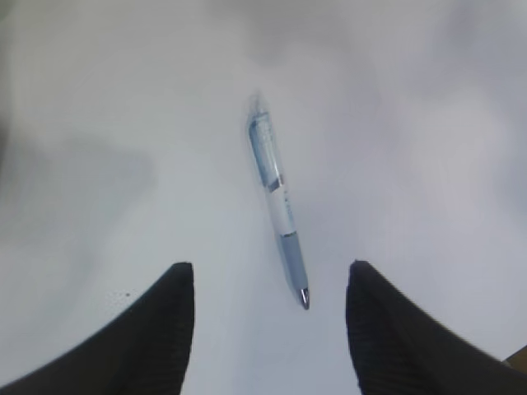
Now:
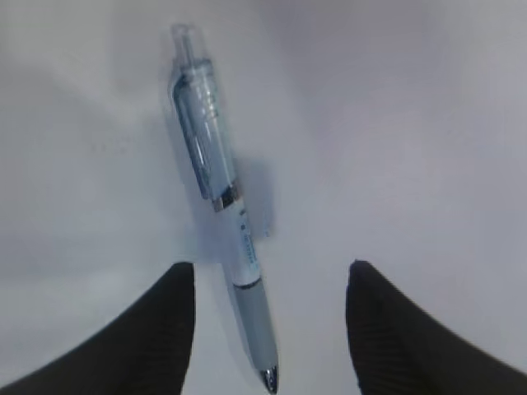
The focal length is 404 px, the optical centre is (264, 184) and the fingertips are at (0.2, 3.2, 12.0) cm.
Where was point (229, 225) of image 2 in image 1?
[277, 199]
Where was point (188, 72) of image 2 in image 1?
[256, 119]
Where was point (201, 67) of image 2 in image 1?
[263, 116]
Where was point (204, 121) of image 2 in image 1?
[264, 142]
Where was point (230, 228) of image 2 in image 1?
[278, 201]
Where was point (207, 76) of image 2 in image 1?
[266, 120]
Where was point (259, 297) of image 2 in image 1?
[295, 241]
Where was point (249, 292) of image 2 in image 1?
[288, 239]
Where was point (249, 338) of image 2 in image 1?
[289, 269]
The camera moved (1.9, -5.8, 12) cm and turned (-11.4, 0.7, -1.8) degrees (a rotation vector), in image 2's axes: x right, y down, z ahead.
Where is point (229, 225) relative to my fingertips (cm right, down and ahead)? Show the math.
In image 1: (277, 199)
Lens distortion: small
With the camera's turn undone = (277, 199) rotated by (11.4, -0.7, 1.8) degrees = (273, 118)
Shift in y = 118 - 225 = -107 px
Pixels from centre = 118 - 184 = -66 px
Depth = (focal length * move down - pixels from centre * move ahead) / shift = (404 * (-5.8) - (-66) * 12) / (-107) = (-2343.2 - (-792)) / (-107) = -1551.2 / (-107) = 14.5 cm
Right of the camera = (x - centre x) * depth / focal length = (229 - 264) * 14.5 / 404 = -1.3 cm
Down from the camera = (y - centre y) * depth / focal length = (225 - 184) * 14.5 / 404 = 1.5 cm
Offset = (right, down, depth) - fingertips = (-1.3, 1.5, 14.5) - (0.2, 3.2, 12.0) = (-1.5, -1.7, 2.5) cm
Would closing now pinch that exact spot? no
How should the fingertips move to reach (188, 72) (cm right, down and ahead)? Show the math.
In image 1: (256, 119)
Lens distortion: small
With the camera's turn undone = (256, 119) rotated by (11.4, -0.7, 1.8) degrees = (254, 32)
Shift in x = 254 - 188 = 66 px
Pixels from centre = 254 - 264 = -10 px
Depth = (focal length * move right - pixels from centre * move ahead) / shift = (404 * 1.9 - (-10) * 12) / 66 = (767.6 - (-120)) / 66 = 887.6 / 66 = 13.4 cm
Right of the camera = (x - centre x) * depth / focal length = (188 - 264) * 13.4 / 404 = -2.5 cm
Down from the camera = (y - centre y) * depth / focal length = (72 - 184) * 13.4 / 404 = -3.7 cm
Offset = (right, down, depth) - fingertips = (-2.5, -3.7, 13.4) - (0.2, 3.2, 12.0) = (-2.7, -6.9, 1.4) cm
Would closing now pinch that exact spot? no
